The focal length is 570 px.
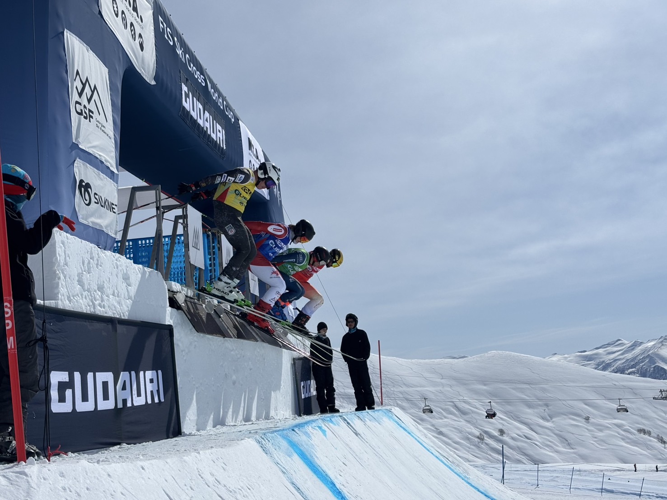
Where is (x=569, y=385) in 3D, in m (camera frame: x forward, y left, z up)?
(63.56, -26.22, -15.01)

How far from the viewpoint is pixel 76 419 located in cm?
387

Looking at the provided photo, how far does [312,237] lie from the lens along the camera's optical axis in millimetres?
9594

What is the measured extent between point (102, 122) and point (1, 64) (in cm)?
102

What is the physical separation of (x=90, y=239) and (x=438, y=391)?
5368 cm

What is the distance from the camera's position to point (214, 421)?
6348 millimetres

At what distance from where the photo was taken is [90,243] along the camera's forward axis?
447 centimetres

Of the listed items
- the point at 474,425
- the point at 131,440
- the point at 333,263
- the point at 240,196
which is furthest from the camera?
the point at 474,425

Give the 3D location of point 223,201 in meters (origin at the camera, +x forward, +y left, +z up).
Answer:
(7.73, 1.48, 0.65)

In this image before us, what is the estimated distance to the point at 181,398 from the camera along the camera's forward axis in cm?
556

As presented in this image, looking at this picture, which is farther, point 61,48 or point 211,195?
point 211,195

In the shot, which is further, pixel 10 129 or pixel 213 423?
pixel 213 423

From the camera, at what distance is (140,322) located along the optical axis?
4.89 m

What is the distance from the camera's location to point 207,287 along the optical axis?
764cm

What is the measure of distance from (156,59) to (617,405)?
6309 cm

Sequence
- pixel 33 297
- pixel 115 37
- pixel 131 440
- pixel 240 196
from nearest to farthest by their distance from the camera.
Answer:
1. pixel 33 297
2. pixel 131 440
3. pixel 115 37
4. pixel 240 196

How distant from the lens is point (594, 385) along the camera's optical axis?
64375 mm

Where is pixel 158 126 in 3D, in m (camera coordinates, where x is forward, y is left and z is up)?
(8.63, 2.64, 1.86)

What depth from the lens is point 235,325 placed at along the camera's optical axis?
7.71 meters

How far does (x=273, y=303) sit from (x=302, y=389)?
7.39 ft

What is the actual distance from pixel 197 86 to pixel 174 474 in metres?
7.92

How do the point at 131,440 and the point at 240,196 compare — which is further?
the point at 240,196

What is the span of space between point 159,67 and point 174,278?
3823 millimetres
